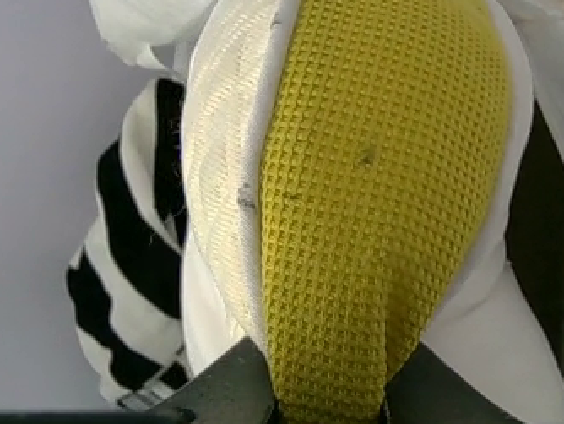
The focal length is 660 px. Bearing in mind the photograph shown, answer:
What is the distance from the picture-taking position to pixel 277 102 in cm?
9.8

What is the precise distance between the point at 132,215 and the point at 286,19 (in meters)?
0.622

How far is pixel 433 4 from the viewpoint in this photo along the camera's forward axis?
4.16 inches

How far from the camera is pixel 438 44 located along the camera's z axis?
4.02 inches

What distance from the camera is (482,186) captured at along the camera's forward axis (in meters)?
0.103

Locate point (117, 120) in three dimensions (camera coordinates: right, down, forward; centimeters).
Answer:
(-21.4, -12.1, 89.4)

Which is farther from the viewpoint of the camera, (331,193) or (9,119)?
(9,119)

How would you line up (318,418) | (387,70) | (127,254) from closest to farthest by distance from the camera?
1. (318,418)
2. (387,70)
3. (127,254)

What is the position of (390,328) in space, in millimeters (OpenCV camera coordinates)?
(16, 17, 94)

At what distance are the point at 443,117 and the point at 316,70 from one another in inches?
0.82

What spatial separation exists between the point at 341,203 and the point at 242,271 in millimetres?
18

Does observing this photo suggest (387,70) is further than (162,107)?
No

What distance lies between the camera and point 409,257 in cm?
9.4

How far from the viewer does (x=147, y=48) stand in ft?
2.313

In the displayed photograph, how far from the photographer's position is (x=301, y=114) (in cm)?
9.6

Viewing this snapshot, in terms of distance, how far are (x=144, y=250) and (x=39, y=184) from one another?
237mm

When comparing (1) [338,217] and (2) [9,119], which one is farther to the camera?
(2) [9,119]

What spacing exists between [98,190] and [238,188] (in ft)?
2.283

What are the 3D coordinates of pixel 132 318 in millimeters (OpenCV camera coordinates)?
(-152, 109, 704)

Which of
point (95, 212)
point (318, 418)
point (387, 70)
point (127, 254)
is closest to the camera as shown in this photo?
point (318, 418)

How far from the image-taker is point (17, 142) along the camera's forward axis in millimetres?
833

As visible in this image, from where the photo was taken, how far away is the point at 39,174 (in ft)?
2.787
